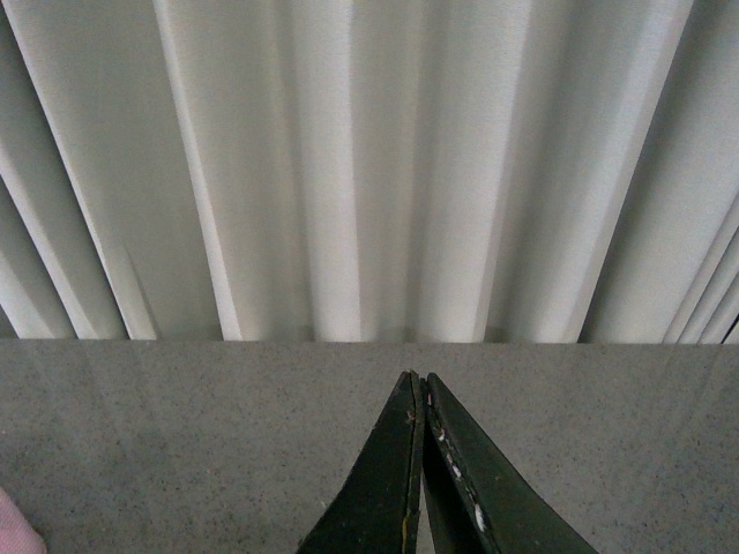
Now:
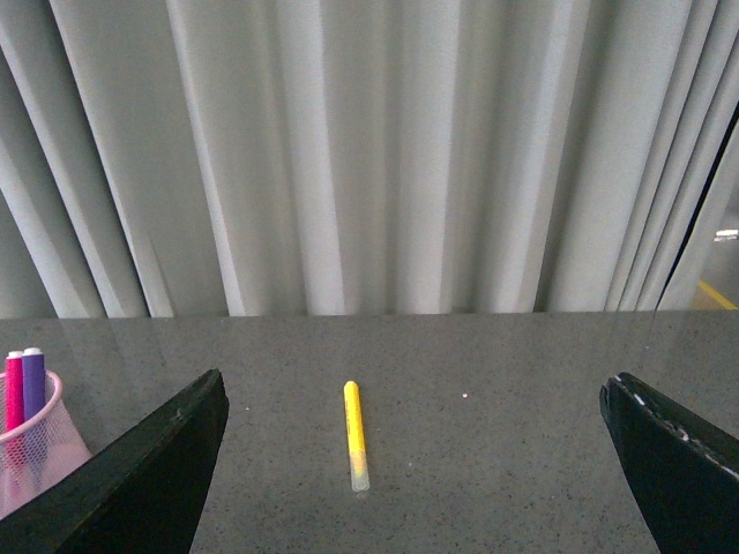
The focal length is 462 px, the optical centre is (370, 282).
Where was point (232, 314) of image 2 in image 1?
[227, 338]
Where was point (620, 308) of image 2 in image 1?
[682, 341]
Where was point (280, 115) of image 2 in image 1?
[288, 103]
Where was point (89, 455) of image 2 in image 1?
[41, 547]
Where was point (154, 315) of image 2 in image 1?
[133, 337]
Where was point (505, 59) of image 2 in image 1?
[574, 39]
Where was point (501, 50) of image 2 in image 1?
[571, 27]
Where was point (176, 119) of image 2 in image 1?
[157, 104]
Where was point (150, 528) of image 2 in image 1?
on the gripper
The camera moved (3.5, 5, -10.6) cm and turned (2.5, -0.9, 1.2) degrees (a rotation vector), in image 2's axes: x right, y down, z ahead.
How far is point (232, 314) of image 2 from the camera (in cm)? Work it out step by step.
In image 1: (227, 338)
Lens distortion: small
Corrected for the turn = (227, 338) rotated by (-2.5, 0.9, -1.2) degrees = (235, 361)
Shift in y = 361 − 314 = 47 px
Pixels from centre = 361 − 282 = 79 px
Depth = (focal length × move down − pixels from centre × move ahead) ÷ shift = (462 × 5 − 79 × (-10.6)) ÷ 47 = (2310 − (-837.4)) ÷ 47 = 3147.4 ÷ 47 = 67.0 cm
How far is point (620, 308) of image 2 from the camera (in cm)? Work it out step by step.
In image 1: (682, 341)
Lens distortion: small
Corrected for the turn = (682, 341) rotated by (-2.5, 0.9, -1.2) degrees = (696, 356)
Shift in x = 696 − 620 = 76 px
Pixels from centre = 696 − 370 = 326 px
Depth = (focal length × move right − pixels from centre × move ahead) ÷ shift = (462 × 3.5 − 326 × (-10.6)) ÷ 76 = (1617 − (-3455.6)) ÷ 76 = 5072.6 ÷ 76 = 66.7 cm
